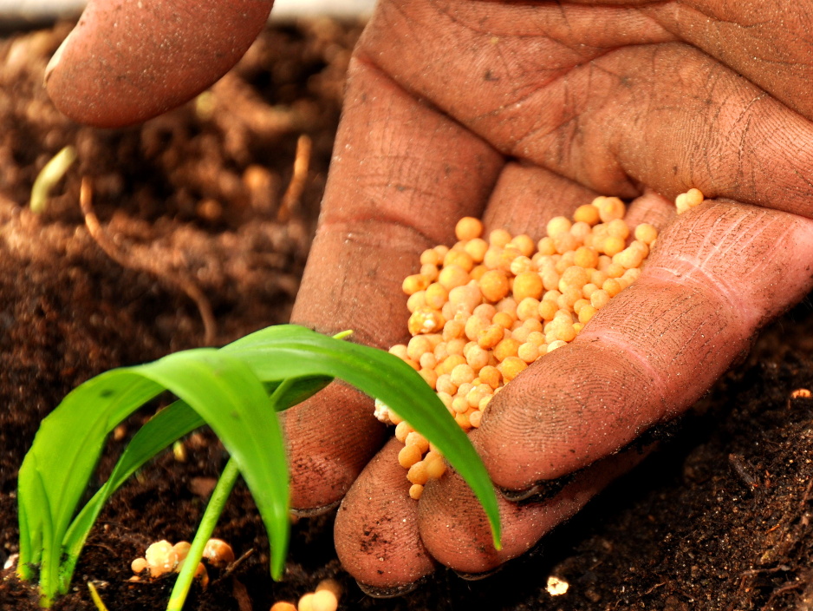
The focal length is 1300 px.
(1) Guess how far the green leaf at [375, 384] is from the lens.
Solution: 198 millimetres.
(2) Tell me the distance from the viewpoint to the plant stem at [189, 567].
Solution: 216 millimetres.
